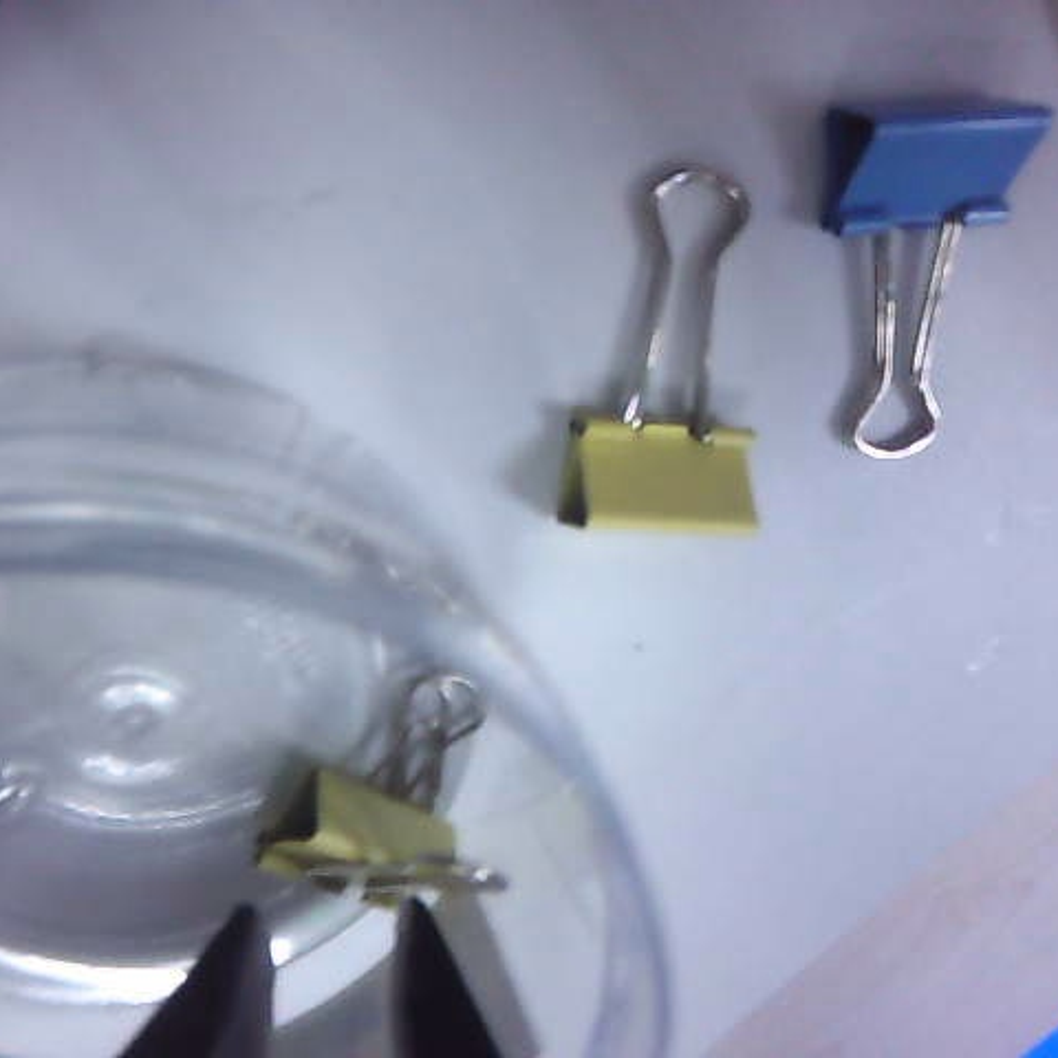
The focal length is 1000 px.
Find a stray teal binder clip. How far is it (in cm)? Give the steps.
Location: (909, 164)
Opposite edges: (924, 448), (939, 105)
Size in pixels = sqrt((939 - 924)^2 + (448 - 105)^2) = 343 px
Actual size: about 4.8 cm
Distance from the camera = focal length * actual size / size in pixels = 1000 * 4.8 / 343 = 14.0 cm
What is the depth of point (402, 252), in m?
0.127
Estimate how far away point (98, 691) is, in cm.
13.7
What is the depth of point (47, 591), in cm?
13.1
